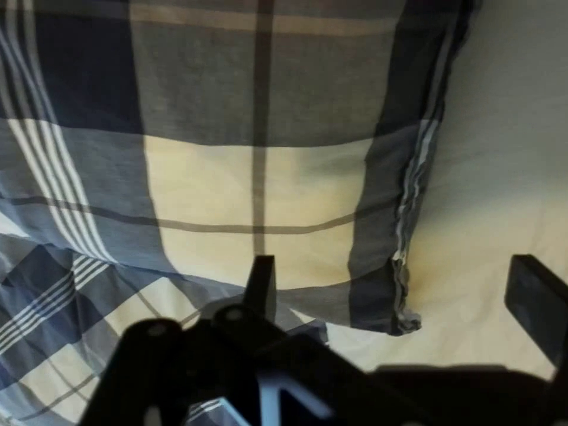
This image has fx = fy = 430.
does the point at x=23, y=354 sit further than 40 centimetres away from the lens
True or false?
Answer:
True.
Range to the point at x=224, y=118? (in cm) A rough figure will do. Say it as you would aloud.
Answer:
Twenty-eight centimetres.
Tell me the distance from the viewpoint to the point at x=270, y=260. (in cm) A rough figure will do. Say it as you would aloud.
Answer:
Fifteen centimetres.
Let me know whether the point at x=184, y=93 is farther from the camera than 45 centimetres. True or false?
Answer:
False.
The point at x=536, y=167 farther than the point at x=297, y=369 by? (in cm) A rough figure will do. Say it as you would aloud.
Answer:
Twenty-six centimetres.
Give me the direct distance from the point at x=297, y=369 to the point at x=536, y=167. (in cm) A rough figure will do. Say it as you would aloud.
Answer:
Thirty-four centimetres.
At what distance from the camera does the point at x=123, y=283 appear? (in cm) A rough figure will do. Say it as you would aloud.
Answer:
Sixty-six centimetres.
